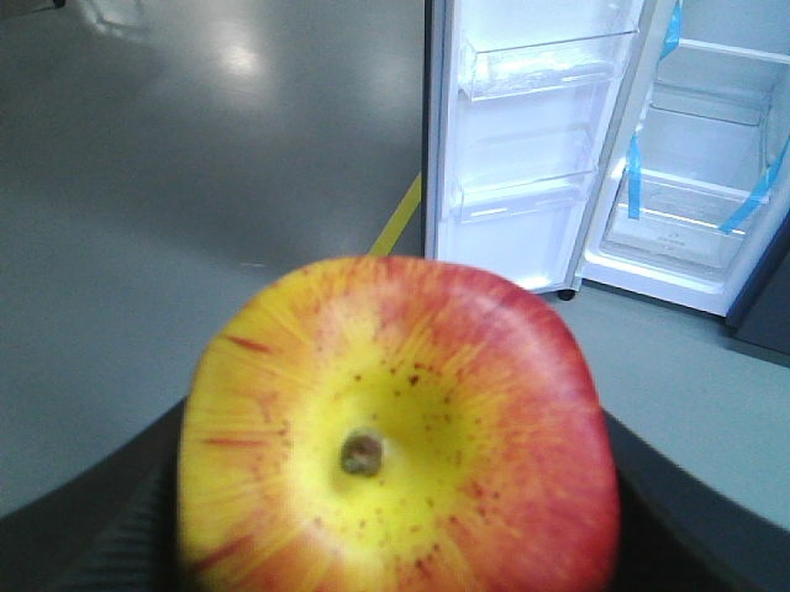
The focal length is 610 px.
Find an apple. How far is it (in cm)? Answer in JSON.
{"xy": [393, 432], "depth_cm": 8.9}
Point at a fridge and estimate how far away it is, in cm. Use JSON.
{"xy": [607, 136], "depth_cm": 119.1}
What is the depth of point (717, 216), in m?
1.380
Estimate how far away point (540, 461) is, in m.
0.084
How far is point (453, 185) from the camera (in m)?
1.191
